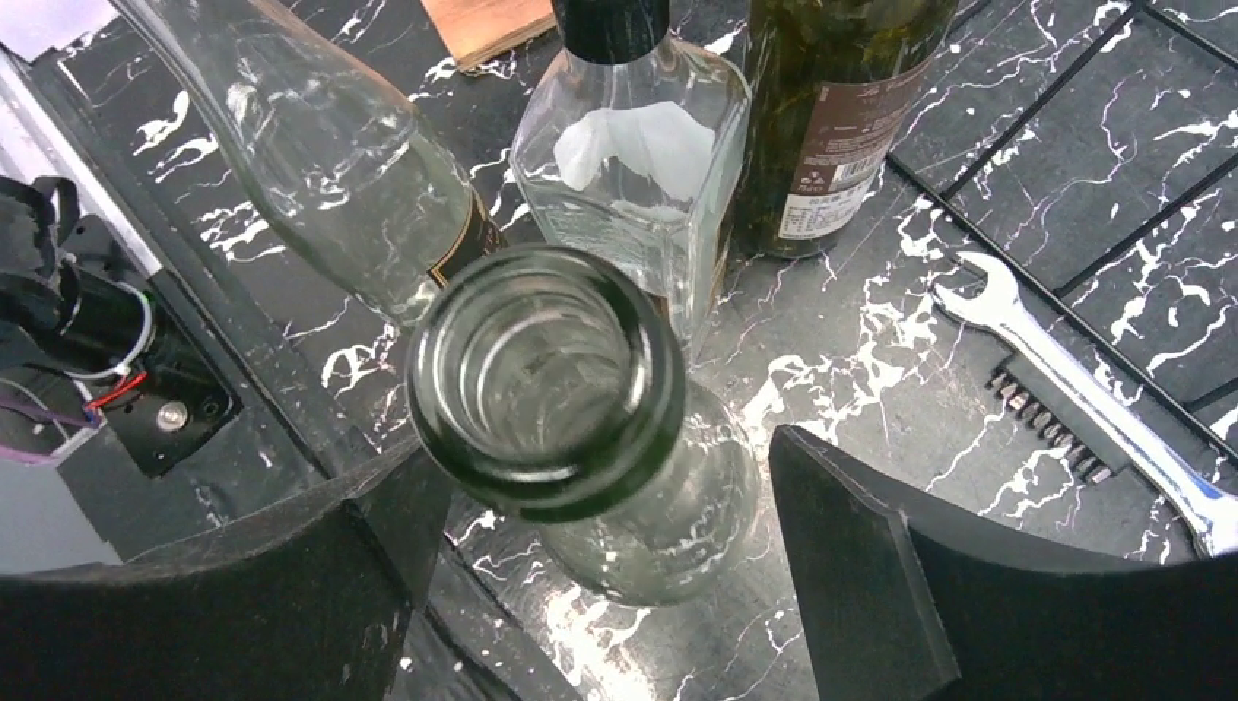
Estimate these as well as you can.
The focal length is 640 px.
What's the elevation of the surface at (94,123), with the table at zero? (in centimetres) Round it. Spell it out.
Zero centimetres
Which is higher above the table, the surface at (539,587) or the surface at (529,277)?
The surface at (529,277)
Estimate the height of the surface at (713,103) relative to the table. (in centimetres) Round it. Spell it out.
Twenty centimetres
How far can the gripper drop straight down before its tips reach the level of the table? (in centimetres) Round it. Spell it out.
Twenty-one centimetres
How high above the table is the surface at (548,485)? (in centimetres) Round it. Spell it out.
Twenty-nine centimetres
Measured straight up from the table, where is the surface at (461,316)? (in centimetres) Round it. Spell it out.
Twenty-nine centimetres
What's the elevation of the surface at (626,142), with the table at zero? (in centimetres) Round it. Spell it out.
Twenty-one centimetres
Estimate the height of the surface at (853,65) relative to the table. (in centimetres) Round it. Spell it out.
Seventeen centimetres
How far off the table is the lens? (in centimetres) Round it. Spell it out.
Thirty-six centimetres
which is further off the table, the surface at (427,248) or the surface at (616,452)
The surface at (616,452)
